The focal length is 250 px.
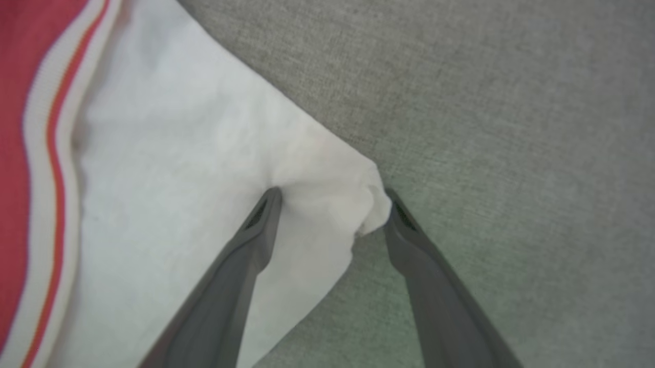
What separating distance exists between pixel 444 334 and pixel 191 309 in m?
0.06

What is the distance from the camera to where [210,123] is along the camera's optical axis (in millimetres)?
105

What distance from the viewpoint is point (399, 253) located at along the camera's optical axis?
84mm

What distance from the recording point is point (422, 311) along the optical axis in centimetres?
6.8

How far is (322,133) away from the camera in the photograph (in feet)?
0.34

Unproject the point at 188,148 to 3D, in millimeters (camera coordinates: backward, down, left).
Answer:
(-105, -14, 58)

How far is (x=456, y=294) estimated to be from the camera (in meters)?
0.06

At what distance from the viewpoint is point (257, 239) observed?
84mm

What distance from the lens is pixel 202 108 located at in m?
0.10

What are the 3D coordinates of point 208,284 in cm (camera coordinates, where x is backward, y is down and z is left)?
(-6.6, 2.8, 3.1)

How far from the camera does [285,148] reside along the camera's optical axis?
102 millimetres

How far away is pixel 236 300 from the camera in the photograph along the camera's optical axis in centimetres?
6.7

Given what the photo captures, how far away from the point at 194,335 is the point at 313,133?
0.08 m

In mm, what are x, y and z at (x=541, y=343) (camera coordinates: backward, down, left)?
(-103, 71, -95)
